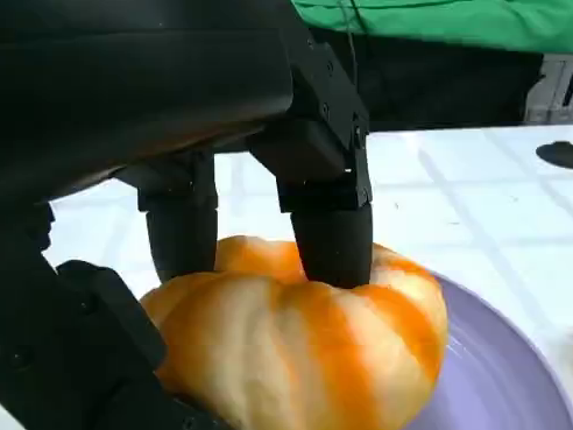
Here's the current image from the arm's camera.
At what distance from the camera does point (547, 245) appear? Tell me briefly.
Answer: Its depth is about 32.3 cm.
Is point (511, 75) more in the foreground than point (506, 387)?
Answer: no
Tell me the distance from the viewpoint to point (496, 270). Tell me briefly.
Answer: 30.0 cm from the camera.
